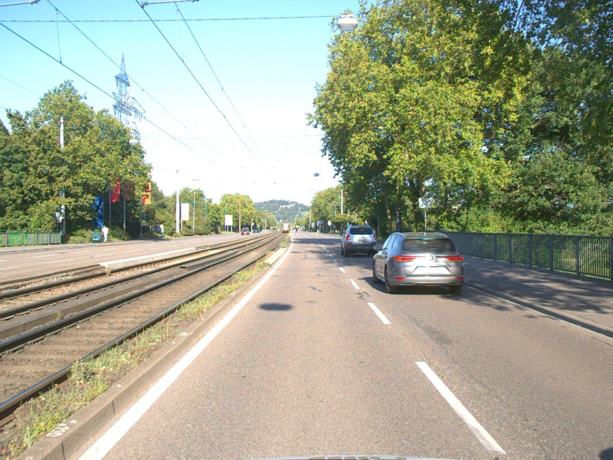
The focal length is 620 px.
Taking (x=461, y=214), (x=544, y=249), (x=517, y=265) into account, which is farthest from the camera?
(x=461, y=214)

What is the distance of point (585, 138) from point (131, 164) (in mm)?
53508

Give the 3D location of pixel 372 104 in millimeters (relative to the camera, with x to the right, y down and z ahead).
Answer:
(4726, -8646, 44393)

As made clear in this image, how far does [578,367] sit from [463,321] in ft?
11.3

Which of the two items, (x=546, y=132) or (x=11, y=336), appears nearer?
(x=11, y=336)

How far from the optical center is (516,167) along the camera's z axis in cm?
5129

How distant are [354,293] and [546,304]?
4438 mm

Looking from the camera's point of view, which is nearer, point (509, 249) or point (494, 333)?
point (494, 333)

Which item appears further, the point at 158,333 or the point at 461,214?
the point at 461,214

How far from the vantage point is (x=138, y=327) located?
386 inches

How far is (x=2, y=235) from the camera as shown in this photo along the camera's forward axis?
170 ft

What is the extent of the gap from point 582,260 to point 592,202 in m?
31.4

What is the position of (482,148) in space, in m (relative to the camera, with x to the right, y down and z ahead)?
(15.29, -6.68, 53.18)

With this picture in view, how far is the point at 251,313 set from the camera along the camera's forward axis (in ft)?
36.5

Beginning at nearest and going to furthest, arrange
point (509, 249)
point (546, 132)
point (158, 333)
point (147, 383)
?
point (147, 383), point (158, 333), point (509, 249), point (546, 132)

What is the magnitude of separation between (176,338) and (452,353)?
389 cm

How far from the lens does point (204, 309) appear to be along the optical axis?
1133 cm

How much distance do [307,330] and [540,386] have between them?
4.11 meters

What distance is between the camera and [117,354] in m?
8.14

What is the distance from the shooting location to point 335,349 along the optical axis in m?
7.89

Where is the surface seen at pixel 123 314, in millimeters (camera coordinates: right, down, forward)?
(-3665, 1620, 12510)

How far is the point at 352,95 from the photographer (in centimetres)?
4422

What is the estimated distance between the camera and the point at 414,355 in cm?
763
